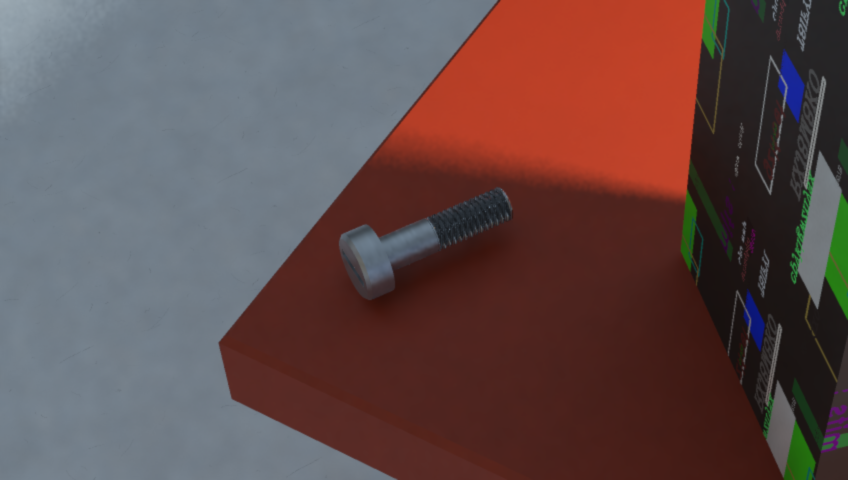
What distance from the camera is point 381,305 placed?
1.508ft

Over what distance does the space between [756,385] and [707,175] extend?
5.3 centimetres

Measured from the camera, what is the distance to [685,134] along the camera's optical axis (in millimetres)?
494

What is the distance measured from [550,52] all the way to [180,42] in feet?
3.208

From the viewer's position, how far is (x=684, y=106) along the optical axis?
50.1 centimetres

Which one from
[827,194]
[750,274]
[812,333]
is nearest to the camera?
[827,194]

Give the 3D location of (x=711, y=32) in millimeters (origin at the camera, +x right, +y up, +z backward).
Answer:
(66, 48, -397)

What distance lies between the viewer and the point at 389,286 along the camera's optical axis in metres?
0.453

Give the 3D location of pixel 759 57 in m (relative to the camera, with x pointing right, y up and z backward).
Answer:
(0.072, 0.039, -0.369)

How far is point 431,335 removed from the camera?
0.452 metres

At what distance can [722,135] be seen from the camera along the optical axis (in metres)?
0.406

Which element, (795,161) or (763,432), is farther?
(763,432)

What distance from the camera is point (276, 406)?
1.526 ft

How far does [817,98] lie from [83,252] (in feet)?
3.382

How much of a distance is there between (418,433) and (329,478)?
75.0cm

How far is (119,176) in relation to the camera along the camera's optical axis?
136.3 centimetres

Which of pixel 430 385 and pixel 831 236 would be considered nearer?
pixel 831 236
